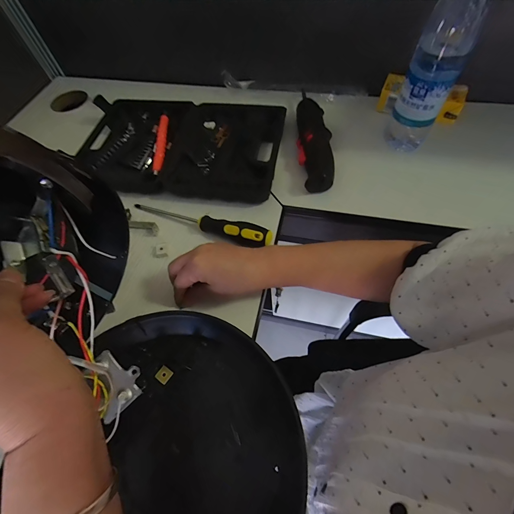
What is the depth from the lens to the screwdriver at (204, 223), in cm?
38.9
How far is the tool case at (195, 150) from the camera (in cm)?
47.2
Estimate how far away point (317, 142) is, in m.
0.425
